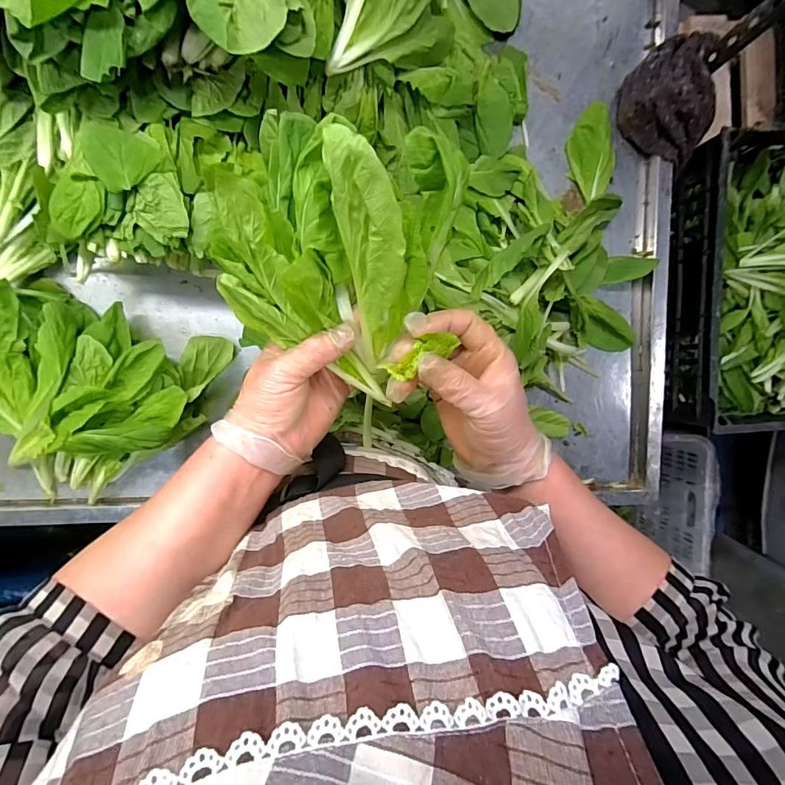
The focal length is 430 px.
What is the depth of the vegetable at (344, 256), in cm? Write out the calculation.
Edges: (431, 131), (344, 380)
Physical span ~ 19.1 cm
Span in pixels = sqrt((431 - 344)**2 + (380 - 131)**2) = 264 px
Distance from the camera = focal length * physical span / span in pixels = 430 * 19.1 / 264 = 31.1 cm
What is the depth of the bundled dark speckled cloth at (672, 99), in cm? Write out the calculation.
Edges: (677, 34), (677, 166)
Physical span ~ 15.6 cm
Span in pixels = 166 - 34 = 132 px
Distance from the camera = focal length * physical span / span in pixels = 430 * 15.6 / 132 = 50.8 cm
